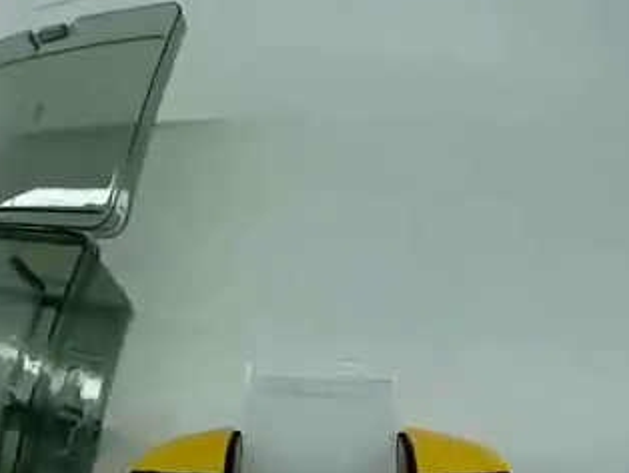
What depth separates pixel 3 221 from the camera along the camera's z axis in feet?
0.45

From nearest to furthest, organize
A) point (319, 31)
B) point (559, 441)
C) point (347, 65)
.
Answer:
point (559, 441) → point (347, 65) → point (319, 31)

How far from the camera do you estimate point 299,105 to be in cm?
23.7

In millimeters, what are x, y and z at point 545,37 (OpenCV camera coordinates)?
(204, -176, 303)

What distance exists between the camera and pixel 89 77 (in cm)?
16.6

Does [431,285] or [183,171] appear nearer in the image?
[431,285]

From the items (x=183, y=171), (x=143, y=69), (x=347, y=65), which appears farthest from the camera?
(x=347, y=65)

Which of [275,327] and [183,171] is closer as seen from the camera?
[275,327]

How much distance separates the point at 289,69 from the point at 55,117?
0.503 feet

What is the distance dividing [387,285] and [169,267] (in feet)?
0.30

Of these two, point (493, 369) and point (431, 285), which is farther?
point (431, 285)

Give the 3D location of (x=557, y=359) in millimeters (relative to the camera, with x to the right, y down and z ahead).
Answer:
(97, 48, 143)

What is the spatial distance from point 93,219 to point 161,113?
128mm

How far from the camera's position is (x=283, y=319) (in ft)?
0.52

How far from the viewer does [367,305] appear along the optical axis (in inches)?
6.37

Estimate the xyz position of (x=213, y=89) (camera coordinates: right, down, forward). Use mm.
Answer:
(-63, -93, 251)

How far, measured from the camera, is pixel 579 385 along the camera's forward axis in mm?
136

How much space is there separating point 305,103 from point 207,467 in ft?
0.67

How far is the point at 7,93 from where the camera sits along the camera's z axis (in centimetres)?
17.1

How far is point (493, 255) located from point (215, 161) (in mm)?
143

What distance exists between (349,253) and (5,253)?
0.468ft

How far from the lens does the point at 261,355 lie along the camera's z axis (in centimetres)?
15.1

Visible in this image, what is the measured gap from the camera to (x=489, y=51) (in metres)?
0.28
